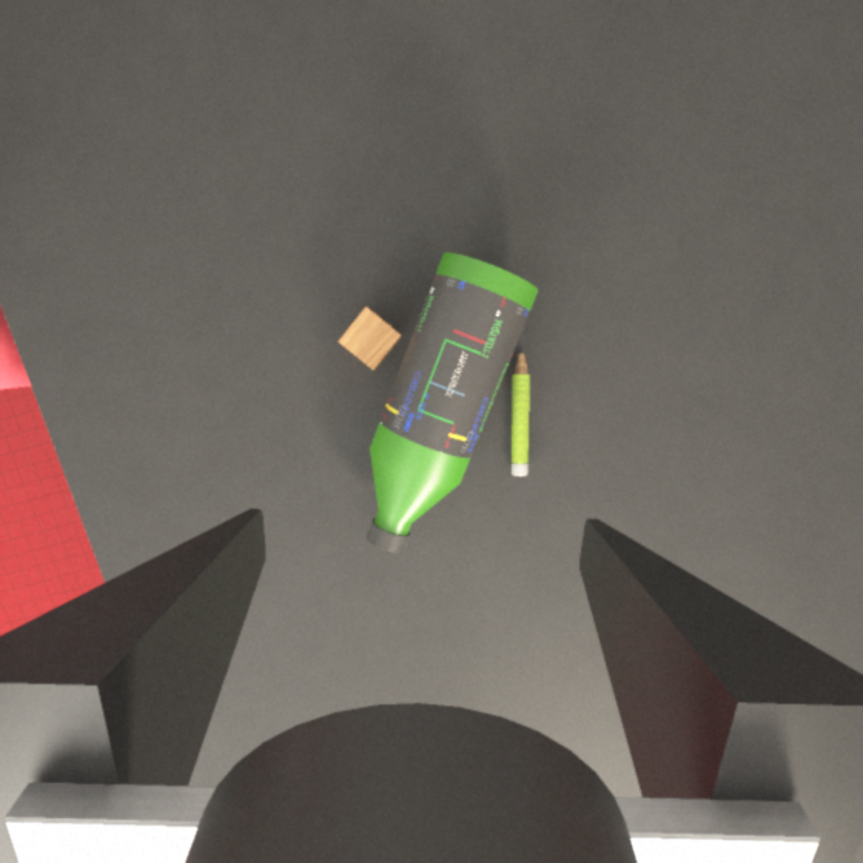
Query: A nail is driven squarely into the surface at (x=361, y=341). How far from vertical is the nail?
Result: 0°
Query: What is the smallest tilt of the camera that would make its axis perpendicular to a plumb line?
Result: 81°
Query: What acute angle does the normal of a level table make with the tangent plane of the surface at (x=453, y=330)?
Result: 73°
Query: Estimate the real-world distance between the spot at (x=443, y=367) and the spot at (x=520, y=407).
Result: 8.7 centimeters
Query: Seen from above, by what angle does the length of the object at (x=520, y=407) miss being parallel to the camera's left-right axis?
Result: 90°
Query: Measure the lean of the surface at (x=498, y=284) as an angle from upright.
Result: 81°
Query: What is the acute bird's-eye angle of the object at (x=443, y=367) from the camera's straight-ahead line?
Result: 23°
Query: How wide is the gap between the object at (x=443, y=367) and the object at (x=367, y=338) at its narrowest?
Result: 0.8 centimeters
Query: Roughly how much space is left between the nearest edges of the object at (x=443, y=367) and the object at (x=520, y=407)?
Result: 1.7 centimeters
